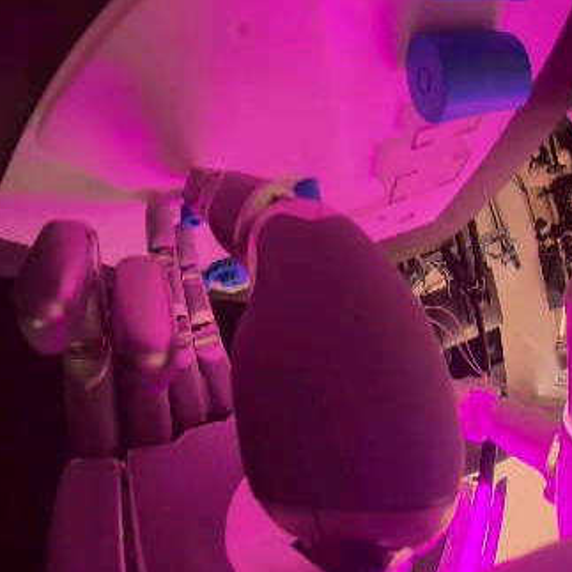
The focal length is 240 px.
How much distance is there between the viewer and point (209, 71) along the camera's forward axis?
68mm

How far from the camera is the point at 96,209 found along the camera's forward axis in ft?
0.37

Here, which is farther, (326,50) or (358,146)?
(358,146)

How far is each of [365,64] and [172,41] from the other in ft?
0.26

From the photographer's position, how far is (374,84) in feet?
0.32

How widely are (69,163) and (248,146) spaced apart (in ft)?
0.28

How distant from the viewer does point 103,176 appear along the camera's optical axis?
8.9 centimetres

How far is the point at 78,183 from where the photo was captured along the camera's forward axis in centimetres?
8.6

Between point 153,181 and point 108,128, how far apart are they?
38 mm

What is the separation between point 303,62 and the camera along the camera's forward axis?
78 mm

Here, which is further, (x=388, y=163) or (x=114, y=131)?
(x=388, y=163)

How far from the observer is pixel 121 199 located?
0.362ft

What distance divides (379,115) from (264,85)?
0.242 ft

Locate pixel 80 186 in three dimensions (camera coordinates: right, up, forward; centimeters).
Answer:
(-10.4, 4.1, 8.9)

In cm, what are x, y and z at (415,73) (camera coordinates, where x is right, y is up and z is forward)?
(6.2, 7.6, 8.5)

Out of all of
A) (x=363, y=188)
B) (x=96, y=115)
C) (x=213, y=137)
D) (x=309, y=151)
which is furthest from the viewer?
(x=363, y=188)

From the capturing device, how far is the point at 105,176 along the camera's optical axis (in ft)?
0.29

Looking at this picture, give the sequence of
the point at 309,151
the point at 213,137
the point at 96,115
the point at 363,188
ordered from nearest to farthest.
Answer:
the point at 96,115, the point at 213,137, the point at 309,151, the point at 363,188

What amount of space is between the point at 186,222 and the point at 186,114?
5.4 centimetres

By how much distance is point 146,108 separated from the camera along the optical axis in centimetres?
6.9

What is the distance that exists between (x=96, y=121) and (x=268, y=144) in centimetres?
8.0

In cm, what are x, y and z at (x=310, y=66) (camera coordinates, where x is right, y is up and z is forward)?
(1.2, 7.0, 8.0)

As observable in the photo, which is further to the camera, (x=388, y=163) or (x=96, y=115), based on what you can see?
(x=388, y=163)
